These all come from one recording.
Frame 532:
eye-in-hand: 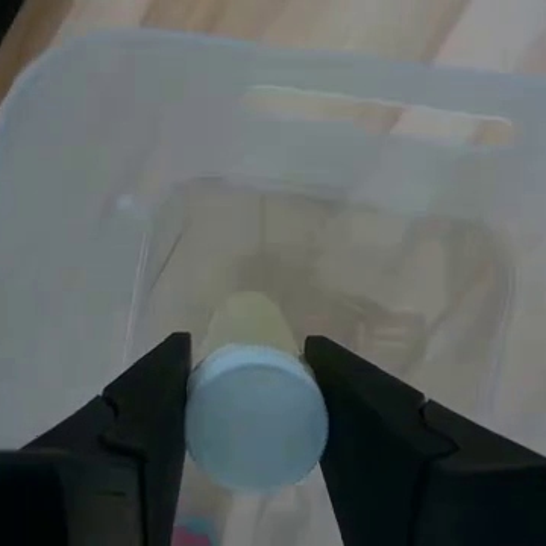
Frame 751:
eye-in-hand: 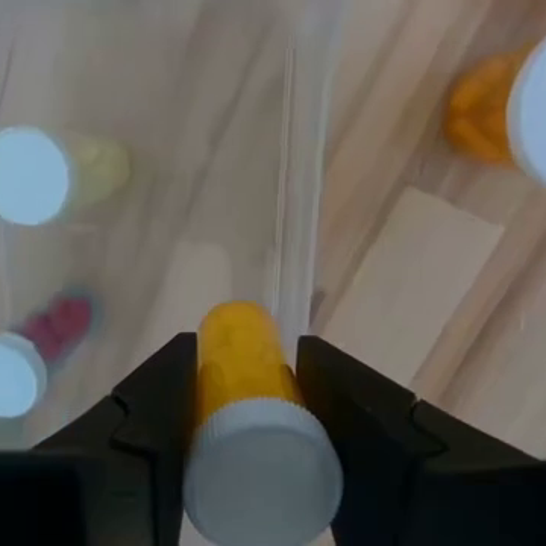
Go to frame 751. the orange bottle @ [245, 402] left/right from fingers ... left 0.5 centimeters
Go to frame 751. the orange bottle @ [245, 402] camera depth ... 7.4 centimeters
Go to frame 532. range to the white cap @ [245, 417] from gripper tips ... 2.5 centimeters
